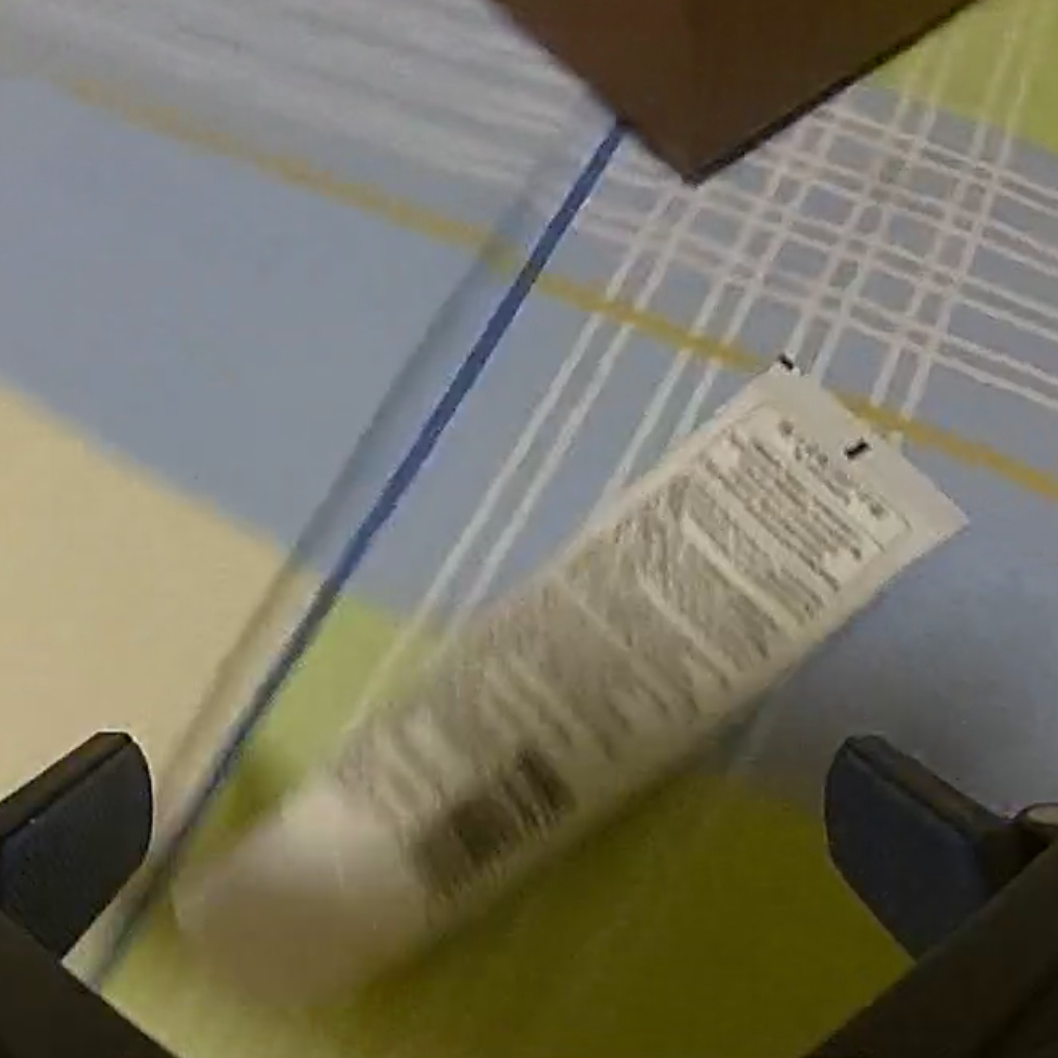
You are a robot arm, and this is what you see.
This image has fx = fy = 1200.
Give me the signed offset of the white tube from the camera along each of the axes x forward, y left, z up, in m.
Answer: 0.200, -0.048, -0.010
